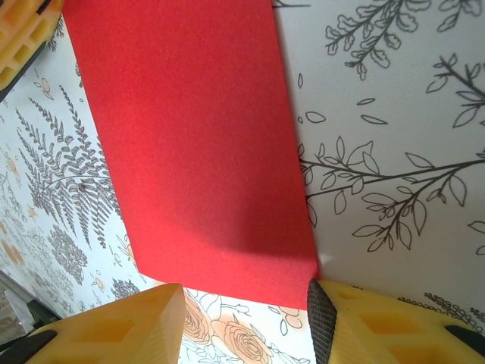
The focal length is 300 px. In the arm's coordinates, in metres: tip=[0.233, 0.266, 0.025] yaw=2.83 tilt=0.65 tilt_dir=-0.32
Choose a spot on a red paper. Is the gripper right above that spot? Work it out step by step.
Red paper: at (183, 75)
Going straight down, the gripper lands at: (272, 269)
Gap right in the image ≈ -0.034 m
Gap up in the image ≈ 0.064 m
Image right, in the arm's axes = (cos(yaw), sin(yaw)) = (cos(2.83), sin(2.83)) = (-0.952, 0.307)
Image up, in the arm's axes = (-sin(yaw), cos(yaw)) = (-0.307, -0.952)
Move = gap right * image right + gap up * image up = -0.034 * (-0.952, 0.307) + 0.064 * (-0.307, -0.952) = (0.013, -0.071) m
Goal = tip + move = (0.233, 0.266) + (0.013, -0.071) = (0.246, 0.195) m
Distance to move = sqrt(0.013^2 + (-0.071)^2) = 0.072 m
Lined up (within 0.02 m)? 0.072 >= 0.02, so no
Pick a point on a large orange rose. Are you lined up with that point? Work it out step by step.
Large orange rose: at (241, 340)
Going straight down, the gripper lands at: (272, 269)
Gap right in the image ≈ -0.015 m
Gap up in the image ≈ -0.050 m
Image right, in the arm's axes = (cos(yaw), sin(yaw)) = (cos(2.83), sin(2.83)) = (-0.952, 0.307)
Image up, in the arm's axes = (-sin(yaw), cos(yaw)) = (-0.307, -0.952)
Move = gap right * image right + gap up * image up = -0.015 * (-0.952, 0.307) + (-0.050) * (-0.307, -0.952) = (0.030, 0.043) m
Goal = tip + move = (0.233, 0.266) + (0.030, 0.043) = (0.263, 0.309) m
Distance to move = sqrt(0.030^2 + 0.043^2) = 0.052 m
Lined up (within 0.02 m)? 0.052 >= 0.02, so no
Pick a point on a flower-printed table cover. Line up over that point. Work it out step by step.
Flower-printed table cover: at (66, 248)
Going straight down, the gripper lands at: (272, 269)
Gap right in the image ≈ -0.191 m
Gap up in the image ≈ -0.073 m (measured in the arm's xy plane; from this camera angle, the point appears above the landing spot)
Image right, in the arm's axes = (cos(yaw), sin(yaw)) = (cos(2.83), sin(2.83)) = (-0.952, 0.307)
Image up, in the arm's axes = (-sin(yaw), cos(yaw)) = (-0.307, -0.952)
Move = gap right * image right + gap up * image up = -0.191 * (-0.952, 0.307) + (-0.073) * (-0.307, -0.952) = (0.204, 0.011) m
Goal = tip + move = (0.233, 0.266) + (0.204, 0.011) = (0.437, 0.277) m
Distance to move = sqrt(0.204^2 + 0.011^2) = 0.204 m
Lined up before the move (within 0.02 m)? 0.204 >= 0.02, so no
